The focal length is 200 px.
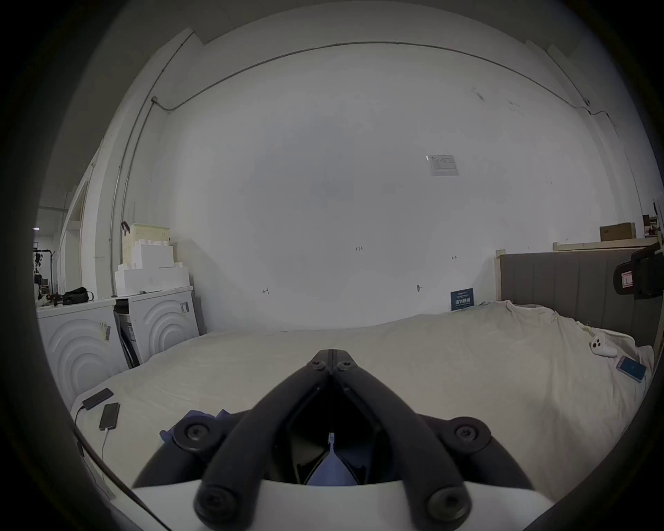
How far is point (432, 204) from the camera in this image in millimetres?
1112

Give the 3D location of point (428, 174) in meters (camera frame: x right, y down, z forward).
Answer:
(0.633, -0.608, 1.110)

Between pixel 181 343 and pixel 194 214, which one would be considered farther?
pixel 194 214

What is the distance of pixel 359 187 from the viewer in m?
1.171

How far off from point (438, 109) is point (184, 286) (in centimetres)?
239.7

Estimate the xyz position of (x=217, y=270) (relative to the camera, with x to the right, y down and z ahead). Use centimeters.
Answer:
(-86.8, 3.1, 131.5)

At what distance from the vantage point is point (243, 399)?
1.528 feet

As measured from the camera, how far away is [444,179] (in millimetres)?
1094

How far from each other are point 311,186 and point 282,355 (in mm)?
1012

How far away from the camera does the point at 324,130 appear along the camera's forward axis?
3.898ft

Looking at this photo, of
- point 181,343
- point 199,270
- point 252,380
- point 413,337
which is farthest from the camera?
point 199,270

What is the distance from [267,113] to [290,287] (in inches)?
56.09

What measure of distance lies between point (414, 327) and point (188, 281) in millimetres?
1585

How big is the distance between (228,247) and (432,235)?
1398mm

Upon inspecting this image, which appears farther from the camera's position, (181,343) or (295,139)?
(295,139)

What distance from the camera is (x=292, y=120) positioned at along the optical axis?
1.217m

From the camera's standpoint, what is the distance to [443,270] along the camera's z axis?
3.636 feet

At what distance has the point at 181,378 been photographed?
20.97 inches

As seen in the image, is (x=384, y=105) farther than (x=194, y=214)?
No

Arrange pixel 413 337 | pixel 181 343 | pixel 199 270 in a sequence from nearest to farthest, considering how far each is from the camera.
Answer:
pixel 413 337
pixel 181 343
pixel 199 270

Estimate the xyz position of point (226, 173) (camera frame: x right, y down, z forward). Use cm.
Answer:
(-84.0, -73.3, 129.8)

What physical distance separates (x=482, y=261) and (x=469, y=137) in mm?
961

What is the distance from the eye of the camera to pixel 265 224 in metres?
1.254
